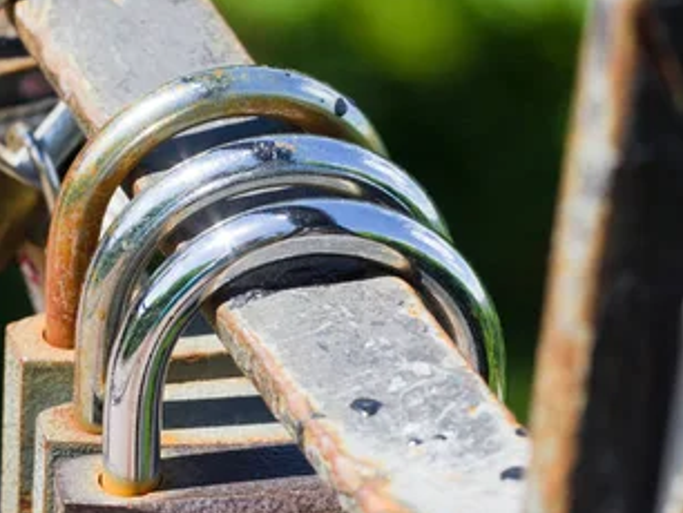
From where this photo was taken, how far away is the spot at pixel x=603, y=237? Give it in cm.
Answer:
35.5
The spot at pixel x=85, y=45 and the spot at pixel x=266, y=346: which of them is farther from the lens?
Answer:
spot at pixel x=85, y=45
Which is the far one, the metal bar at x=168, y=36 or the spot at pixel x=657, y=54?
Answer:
metal bar at x=168, y=36
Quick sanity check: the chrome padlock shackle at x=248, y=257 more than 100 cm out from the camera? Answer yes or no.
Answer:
no
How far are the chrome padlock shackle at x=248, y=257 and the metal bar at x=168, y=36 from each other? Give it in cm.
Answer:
7.4
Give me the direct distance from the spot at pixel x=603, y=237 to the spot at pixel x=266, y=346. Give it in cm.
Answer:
10.3
